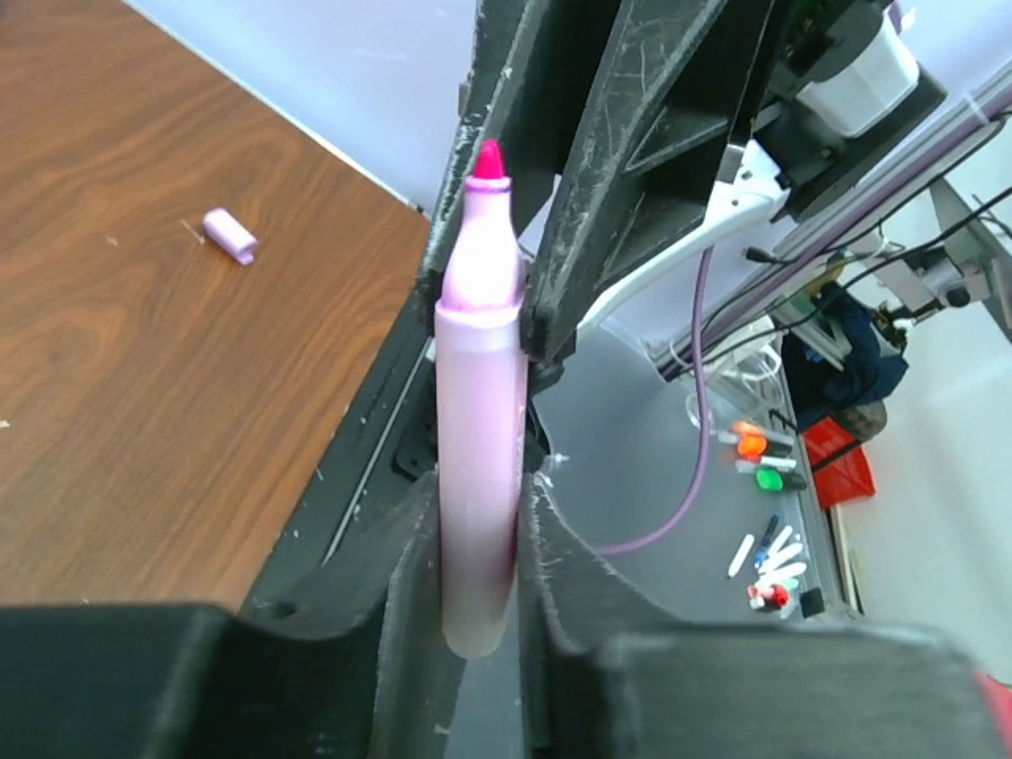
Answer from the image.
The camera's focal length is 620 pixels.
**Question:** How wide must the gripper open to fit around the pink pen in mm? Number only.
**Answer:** 16

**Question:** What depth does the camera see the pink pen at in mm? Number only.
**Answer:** 101

